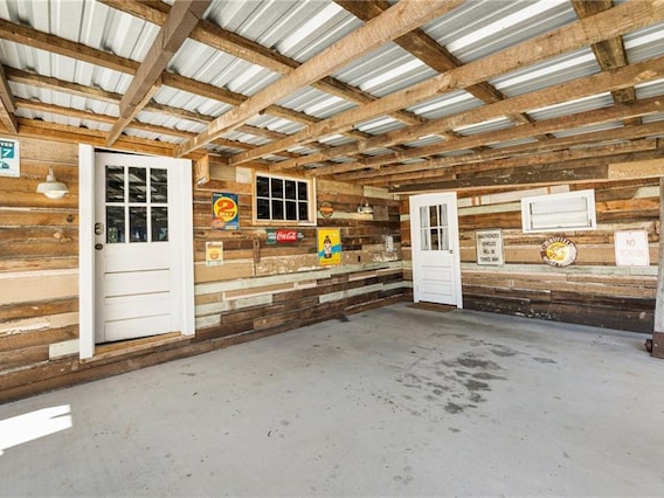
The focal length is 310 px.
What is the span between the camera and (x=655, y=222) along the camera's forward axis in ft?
12.8

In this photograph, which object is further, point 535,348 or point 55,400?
point 535,348

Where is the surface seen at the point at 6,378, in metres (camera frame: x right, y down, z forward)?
(-2.81, 1.12, 2.81)

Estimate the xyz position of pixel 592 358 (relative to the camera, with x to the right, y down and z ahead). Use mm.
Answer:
(2710, 1137, 3182)

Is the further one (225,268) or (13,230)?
(225,268)

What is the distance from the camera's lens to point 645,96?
2373mm

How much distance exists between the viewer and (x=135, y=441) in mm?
2120

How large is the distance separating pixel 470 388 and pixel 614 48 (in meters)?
2.51

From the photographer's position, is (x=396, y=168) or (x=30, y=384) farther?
(x=396, y=168)

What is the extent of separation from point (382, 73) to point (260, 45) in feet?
2.69

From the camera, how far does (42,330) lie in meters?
2.96

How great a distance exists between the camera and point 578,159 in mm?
3941

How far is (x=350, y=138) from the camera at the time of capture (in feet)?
11.2

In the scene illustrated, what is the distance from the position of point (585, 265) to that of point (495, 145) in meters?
2.36

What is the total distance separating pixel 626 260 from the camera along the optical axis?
161 inches

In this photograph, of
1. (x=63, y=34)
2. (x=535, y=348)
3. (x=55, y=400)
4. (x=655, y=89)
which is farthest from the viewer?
(x=535, y=348)

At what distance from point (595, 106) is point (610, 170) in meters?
1.83

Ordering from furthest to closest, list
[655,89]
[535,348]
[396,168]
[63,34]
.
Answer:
[396,168] → [535,348] → [655,89] → [63,34]

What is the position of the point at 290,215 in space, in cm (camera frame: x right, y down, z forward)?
(-63, -51, 482)

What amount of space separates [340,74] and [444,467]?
8.26 ft

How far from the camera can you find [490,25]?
5.39ft

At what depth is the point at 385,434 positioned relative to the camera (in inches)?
80.4

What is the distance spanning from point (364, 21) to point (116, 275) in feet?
11.3
